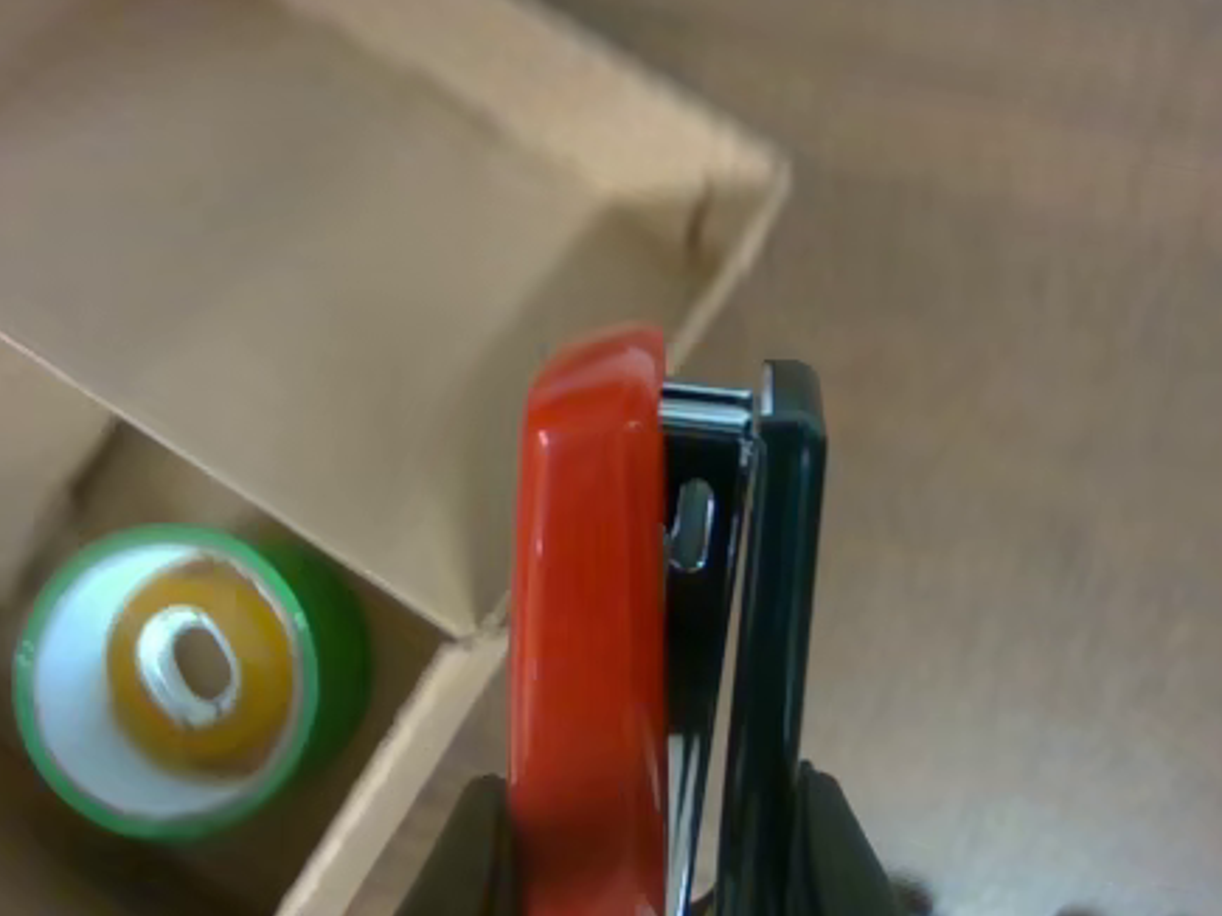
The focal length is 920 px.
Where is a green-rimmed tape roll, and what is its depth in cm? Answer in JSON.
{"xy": [147, 799], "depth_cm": 26.7}
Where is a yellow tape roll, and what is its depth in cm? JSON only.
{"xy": [198, 642], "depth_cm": 31.1}
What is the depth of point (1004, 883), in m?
0.304
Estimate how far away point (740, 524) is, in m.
0.078
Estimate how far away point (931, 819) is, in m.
0.305
